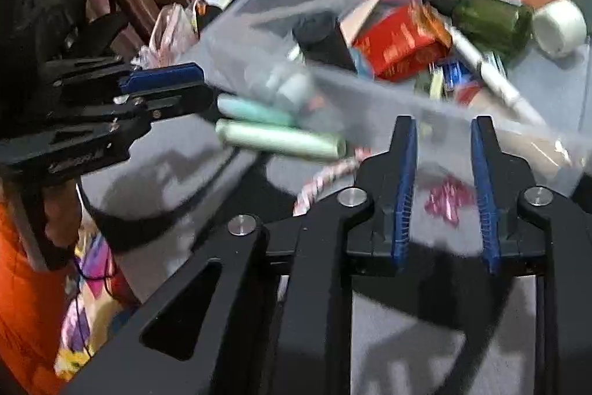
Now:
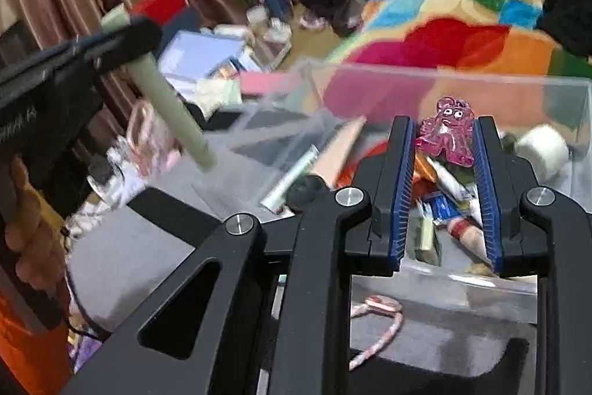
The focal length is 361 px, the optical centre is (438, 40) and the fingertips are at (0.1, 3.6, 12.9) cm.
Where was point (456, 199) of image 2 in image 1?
[470, 65]
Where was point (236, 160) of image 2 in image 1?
[255, 34]
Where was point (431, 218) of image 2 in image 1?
[442, 77]
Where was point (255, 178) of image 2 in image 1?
[272, 46]
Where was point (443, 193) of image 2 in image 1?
[457, 59]
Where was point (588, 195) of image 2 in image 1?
out of view
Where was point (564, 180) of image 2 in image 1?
[580, 61]
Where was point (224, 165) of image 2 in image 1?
[243, 39]
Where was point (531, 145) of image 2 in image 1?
[549, 15]
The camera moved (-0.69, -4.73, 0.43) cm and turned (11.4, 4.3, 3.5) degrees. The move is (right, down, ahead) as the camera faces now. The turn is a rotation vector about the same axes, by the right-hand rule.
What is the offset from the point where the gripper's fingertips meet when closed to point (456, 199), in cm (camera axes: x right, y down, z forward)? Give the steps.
Match in image 1: (470, 65)
Lens distortion: too large to triangulate
Depth ~ 23.6 cm
Right of the camera ~ 1.3 cm
Down from the camera ~ 11.2 cm
Offset = (right, down, depth) - fingertips = (1.3, 11.2, 23.6) - (0.1, 3.6, 12.9) = (1.2, 7.6, 10.7) cm
If I closed now, would that point be between the fingertips? no
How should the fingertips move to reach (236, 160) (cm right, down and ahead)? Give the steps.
Match in image 1: (255, 34)
Lens distortion: too large to triangulate
Depth ~ 23.3 cm
Right of the camera ~ -15.4 cm
Down from the camera ~ 9.2 cm
Offset = (right, down, depth) - fingertips = (-15.4, 9.2, 23.3) - (0.1, 3.6, 12.9) = (-15.5, 5.6, 10.4) cm
If I closed now, would that point be between the fingertips? no
